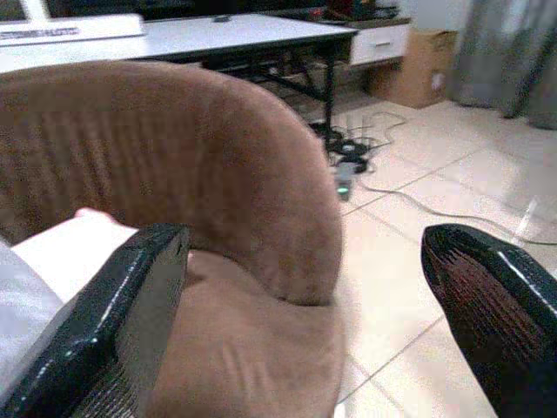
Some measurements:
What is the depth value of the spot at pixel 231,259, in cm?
69.0 cm
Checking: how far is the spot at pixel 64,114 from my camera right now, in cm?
66.1 cm
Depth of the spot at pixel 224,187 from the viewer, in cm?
64.4 cm
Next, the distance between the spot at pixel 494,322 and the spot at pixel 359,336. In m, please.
0.961 m
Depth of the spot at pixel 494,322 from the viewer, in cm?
7.3 cm
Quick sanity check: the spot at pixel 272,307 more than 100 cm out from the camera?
no
